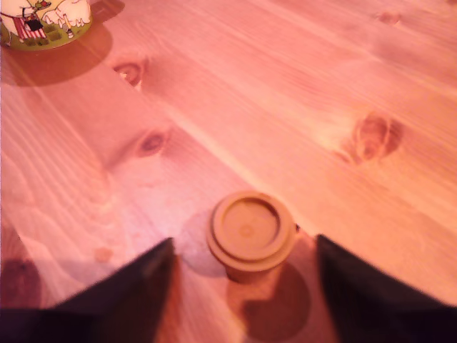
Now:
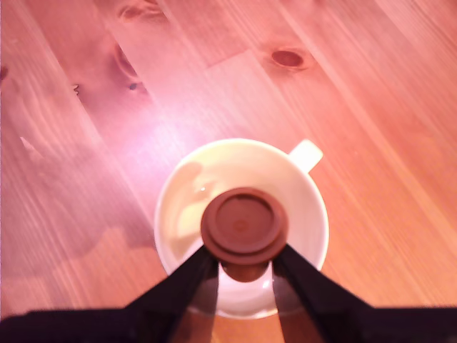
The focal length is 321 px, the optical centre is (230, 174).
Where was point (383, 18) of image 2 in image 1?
out of view
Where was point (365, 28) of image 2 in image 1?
out of view
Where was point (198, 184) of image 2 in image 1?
out of view
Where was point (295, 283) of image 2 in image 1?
on the gripper
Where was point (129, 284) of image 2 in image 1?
out of view
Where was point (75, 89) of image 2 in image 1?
out of view
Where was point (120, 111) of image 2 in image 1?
out of view
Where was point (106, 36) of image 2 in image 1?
out of view
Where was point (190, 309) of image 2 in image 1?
on the gripper
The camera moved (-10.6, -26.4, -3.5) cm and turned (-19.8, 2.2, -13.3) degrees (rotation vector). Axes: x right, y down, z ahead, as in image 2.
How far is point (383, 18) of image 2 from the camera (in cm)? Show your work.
In image 1: out of view, so can't triangulate
Estimated depth ≈ 29.7 cm
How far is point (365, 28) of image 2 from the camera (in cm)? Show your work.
In image 1: out of view, so can't triangulate
Estimated depth ≈ 29.1 cm
